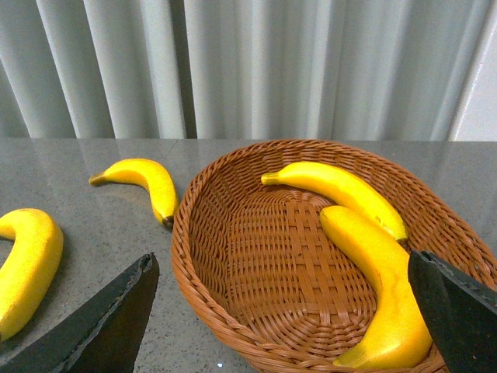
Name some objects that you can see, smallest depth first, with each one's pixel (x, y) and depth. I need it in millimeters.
yellow banana: [397, 336]; 195 mm
yellow banana: [29, 269]; 270 mm
brown wicker basket: [255, 262]; 309 mm
yellow banana: [338, 184]; 377 mm
yellow banana: [150, 175]; 421 mm

